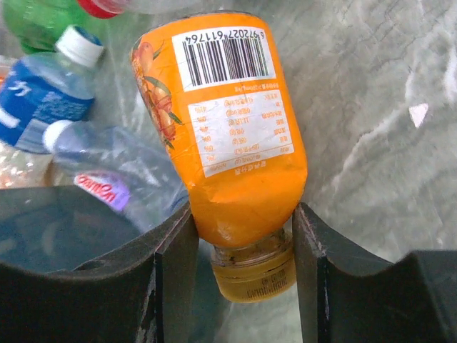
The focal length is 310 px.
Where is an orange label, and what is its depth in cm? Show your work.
Position in the image: (206, 66)
Edges: (191, 18), (263, 236)
Size in the image = √((263 - 191)² + (236 - 18)²) = 230 px
Real size ≈ 8.6 cm
Distance from the camera = focal length · real size / size in the image = 310 · 8.6 / 230 = 11.6 cm
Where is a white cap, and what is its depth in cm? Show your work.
Position in the image: (78, 46)
Edges: (72, 59), (87, 33)
Size in the image = √((87 - 72)² + (59 - 33)²) = 30 px
Real size ≈ 2.6 cm
Distance from the camera = focal length · real size / size in the image = 310 · 2.6 / 30 = 26.9 cm
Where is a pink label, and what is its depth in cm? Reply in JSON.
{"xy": [110, 182], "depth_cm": 21.8}
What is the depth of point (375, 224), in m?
0.14
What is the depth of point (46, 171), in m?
0.31
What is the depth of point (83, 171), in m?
0.22
